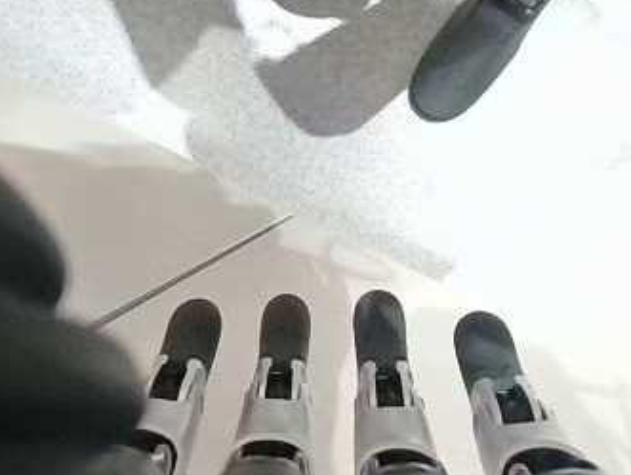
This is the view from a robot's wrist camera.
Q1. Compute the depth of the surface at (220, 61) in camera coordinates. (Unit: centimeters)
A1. 53.8 cm

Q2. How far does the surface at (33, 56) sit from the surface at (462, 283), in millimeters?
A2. 456 mm

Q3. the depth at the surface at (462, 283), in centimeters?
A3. 53.0 cm

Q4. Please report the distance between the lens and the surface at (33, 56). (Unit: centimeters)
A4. 55.4 cm

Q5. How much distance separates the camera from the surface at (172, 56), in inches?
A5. 21.3 in

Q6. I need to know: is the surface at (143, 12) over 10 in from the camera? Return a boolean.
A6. True

